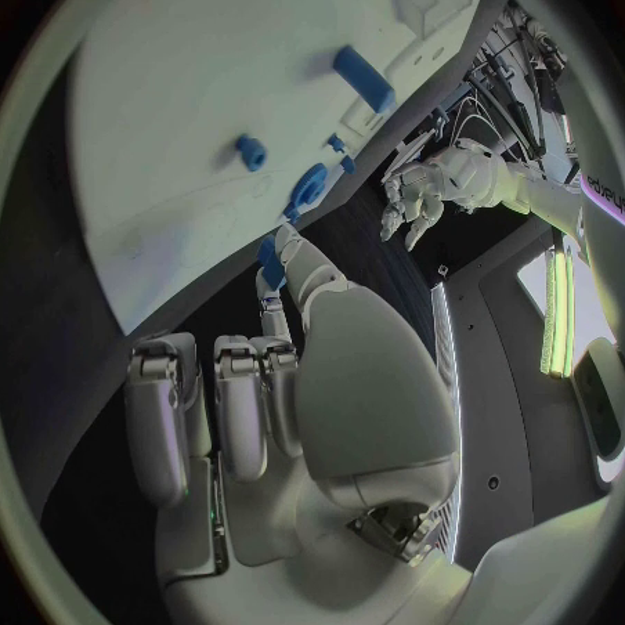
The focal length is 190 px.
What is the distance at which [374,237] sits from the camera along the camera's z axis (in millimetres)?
1738

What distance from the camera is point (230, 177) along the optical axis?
0.109 meters

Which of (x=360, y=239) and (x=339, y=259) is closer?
(x=339, y=259)

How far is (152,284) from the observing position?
0.117 metres

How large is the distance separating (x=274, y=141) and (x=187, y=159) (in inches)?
2.78

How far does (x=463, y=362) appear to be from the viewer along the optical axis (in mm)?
1514

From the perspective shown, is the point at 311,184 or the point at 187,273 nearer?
the point at 187,273

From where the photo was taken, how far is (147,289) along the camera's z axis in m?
0.114

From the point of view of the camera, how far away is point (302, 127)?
0.411ft

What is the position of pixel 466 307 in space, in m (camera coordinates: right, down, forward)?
(2.026, -0.062, 1.961)

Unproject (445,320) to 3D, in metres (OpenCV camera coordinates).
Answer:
(1.830, 0.075, 2.177)

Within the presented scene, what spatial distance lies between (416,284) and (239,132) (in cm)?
273.1

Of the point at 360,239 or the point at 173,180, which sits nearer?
the point at 173,180

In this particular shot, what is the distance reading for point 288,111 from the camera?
0.096m

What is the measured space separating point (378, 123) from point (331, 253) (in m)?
0.826

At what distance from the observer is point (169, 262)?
120 mm

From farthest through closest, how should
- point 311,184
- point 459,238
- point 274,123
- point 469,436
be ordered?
point 459,238
point 469,436
point 311,184
point 274,123

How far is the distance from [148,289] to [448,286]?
3.492 m

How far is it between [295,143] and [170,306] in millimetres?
187

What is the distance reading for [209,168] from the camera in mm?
85

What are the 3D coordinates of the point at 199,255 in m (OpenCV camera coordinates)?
(-0.107, -0.044, 0.155)

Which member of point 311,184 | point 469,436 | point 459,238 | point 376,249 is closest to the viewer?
point 311,184

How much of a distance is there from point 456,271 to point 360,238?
2.427m
